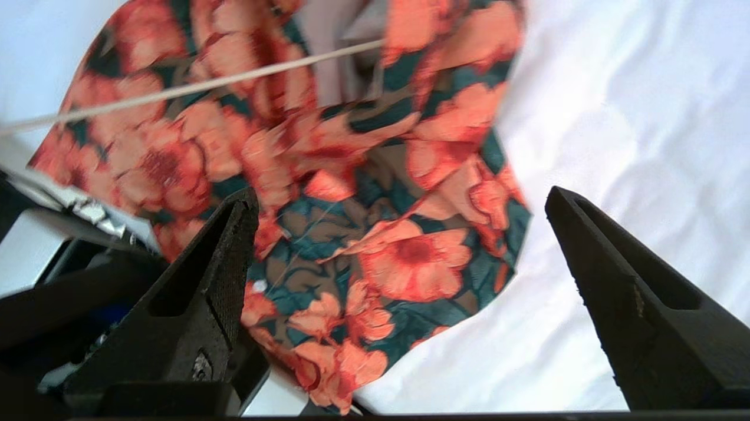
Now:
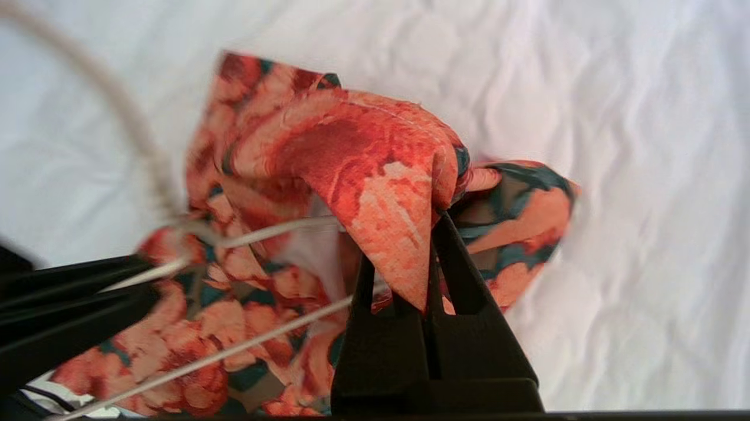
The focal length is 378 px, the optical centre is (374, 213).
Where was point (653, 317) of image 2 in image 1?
[690, 177]
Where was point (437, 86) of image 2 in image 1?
out of view
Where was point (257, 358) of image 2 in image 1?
[242, 168]
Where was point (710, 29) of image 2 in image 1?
out of view
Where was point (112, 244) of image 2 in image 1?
[78, 22]
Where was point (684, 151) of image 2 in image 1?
out of view
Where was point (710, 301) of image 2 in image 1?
out of view
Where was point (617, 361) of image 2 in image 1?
[632, 220]
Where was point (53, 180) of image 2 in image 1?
out of view
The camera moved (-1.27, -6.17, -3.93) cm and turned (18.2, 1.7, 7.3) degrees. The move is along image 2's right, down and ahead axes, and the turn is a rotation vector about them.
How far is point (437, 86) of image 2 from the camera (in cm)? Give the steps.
Match in image 1: out of view, so can't triangulate
Estimated depth ≈ 38.0 cm
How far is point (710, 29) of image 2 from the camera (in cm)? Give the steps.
Match in image 1: out of view, so can't triangulate
Estimated depth ≈ 35.9 cm
